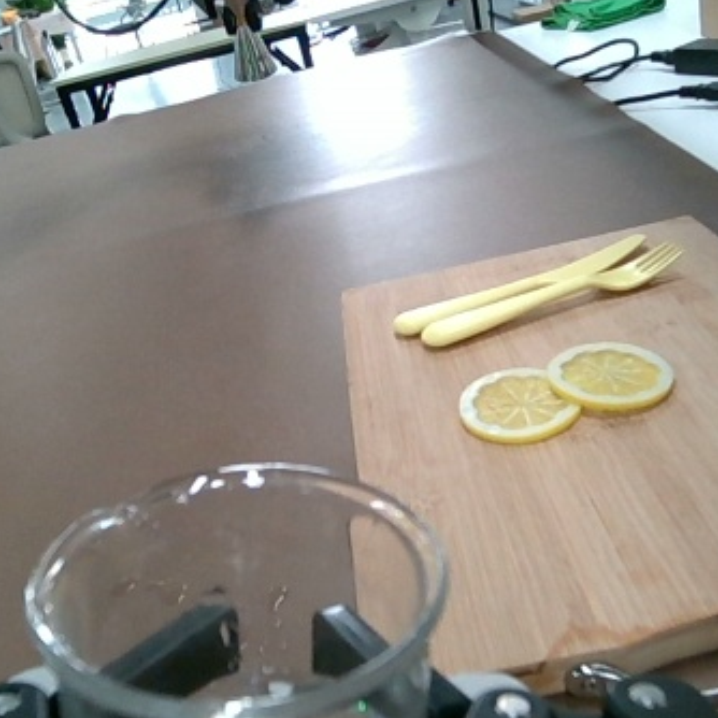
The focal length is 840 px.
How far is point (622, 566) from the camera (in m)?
0.295
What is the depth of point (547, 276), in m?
0.501
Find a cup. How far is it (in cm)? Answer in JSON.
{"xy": [192, 607], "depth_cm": 14.2}
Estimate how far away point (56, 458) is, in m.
0.487
